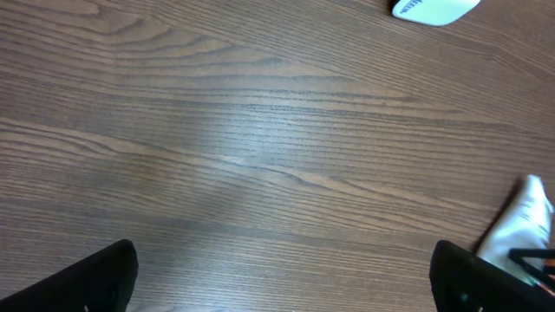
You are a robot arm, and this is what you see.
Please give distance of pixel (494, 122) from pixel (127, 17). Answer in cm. 47.8 cm
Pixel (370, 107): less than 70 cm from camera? yes
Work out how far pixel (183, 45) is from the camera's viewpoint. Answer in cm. 28.9 cm
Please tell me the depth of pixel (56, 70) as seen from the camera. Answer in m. 0.261 m
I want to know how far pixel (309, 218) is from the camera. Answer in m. 0.327 m
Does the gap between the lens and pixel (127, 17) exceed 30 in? no
